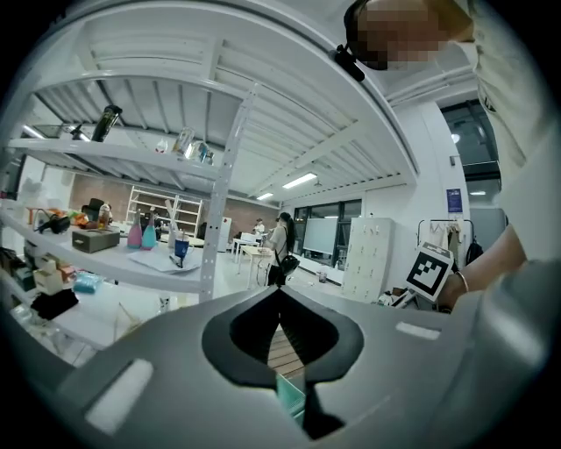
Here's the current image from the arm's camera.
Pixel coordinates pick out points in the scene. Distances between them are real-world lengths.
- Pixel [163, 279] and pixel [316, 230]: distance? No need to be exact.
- Somewhere around 16 ft.
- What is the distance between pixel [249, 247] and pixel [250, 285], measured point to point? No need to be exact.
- Straight line: 3 ft.
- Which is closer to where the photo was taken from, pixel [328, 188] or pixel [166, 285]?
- Pixel [166, 285] is nearer the lens.
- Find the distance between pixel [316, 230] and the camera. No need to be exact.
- Somewhere near 16 ft.
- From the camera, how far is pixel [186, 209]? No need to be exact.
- That's 15 ft.
